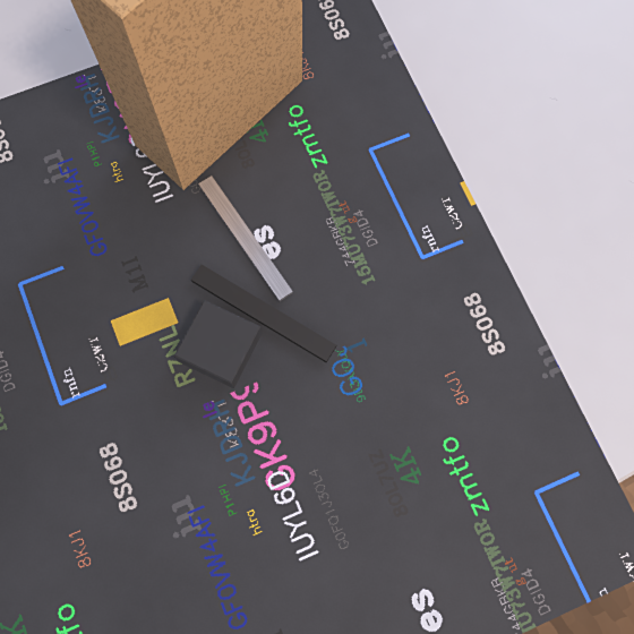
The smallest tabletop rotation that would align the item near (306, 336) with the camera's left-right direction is 31 deg.
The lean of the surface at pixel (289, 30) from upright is 0 deg.
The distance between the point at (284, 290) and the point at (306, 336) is 0.03 metres.
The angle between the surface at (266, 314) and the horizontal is 0 deg.
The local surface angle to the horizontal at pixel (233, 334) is 0 deg.
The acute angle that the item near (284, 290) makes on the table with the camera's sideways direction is 56 deg.
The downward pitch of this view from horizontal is 75 deg.
